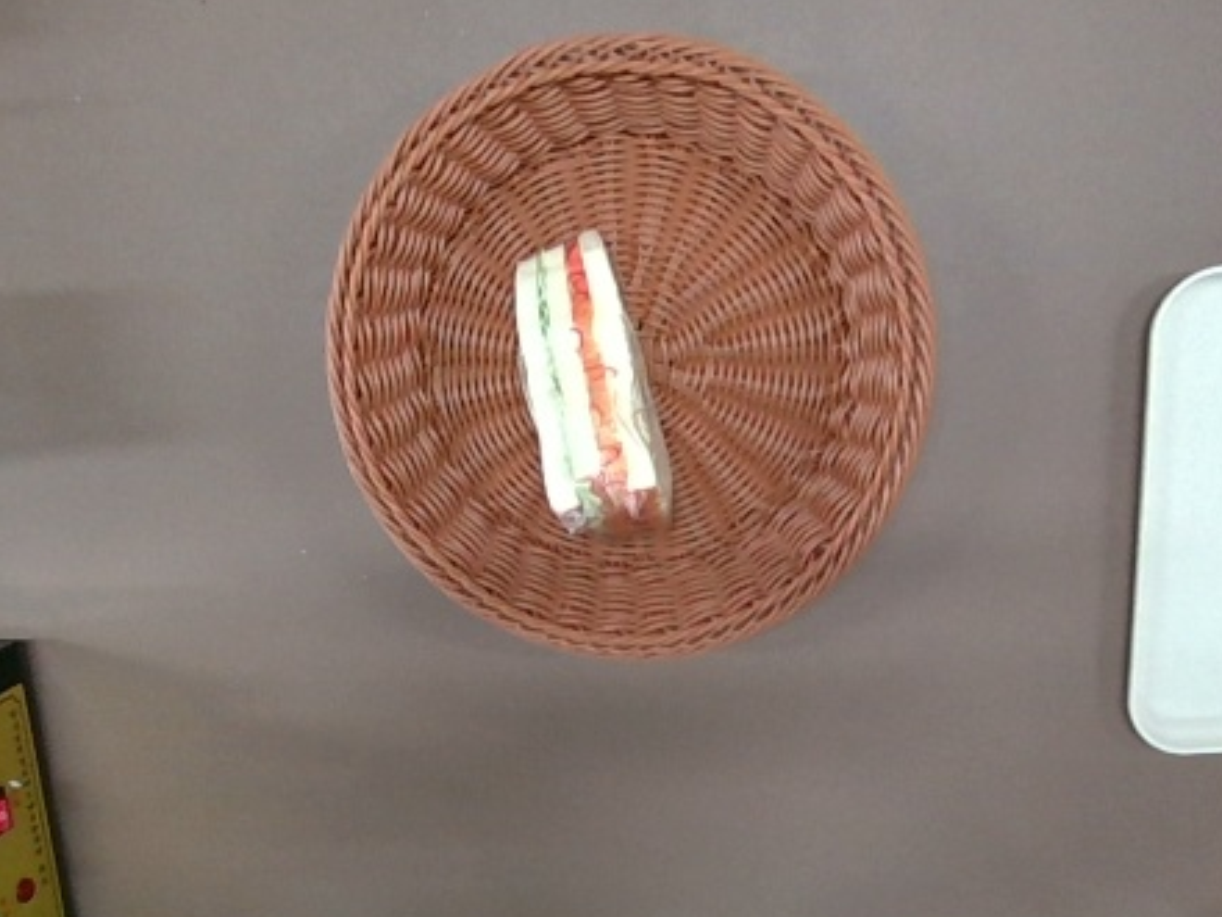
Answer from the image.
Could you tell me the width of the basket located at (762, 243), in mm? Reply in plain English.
The basket located at (762, 243) is roughly 290 mm across.
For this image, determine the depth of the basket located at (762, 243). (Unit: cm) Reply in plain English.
The basket located at (762, 243) has a depth from the camera of 54.1 cm.
